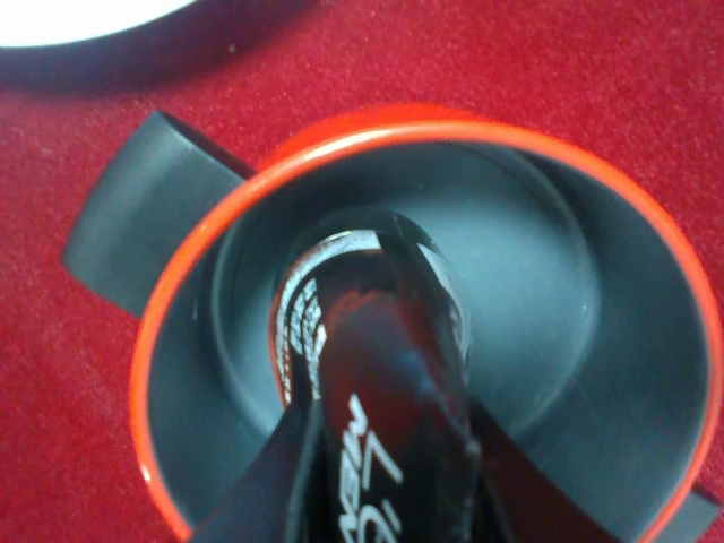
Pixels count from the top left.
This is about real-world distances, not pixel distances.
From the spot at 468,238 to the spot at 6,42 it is 142 mm.
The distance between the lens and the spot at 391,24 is 205 mm.
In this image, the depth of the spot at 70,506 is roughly 258 mm.
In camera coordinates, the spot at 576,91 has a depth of 215 mm.
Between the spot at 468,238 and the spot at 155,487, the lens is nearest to the spot at 155,487.
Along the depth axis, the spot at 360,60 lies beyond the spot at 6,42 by 38 mm.
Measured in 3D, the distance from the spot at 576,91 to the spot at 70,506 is 229 mm.
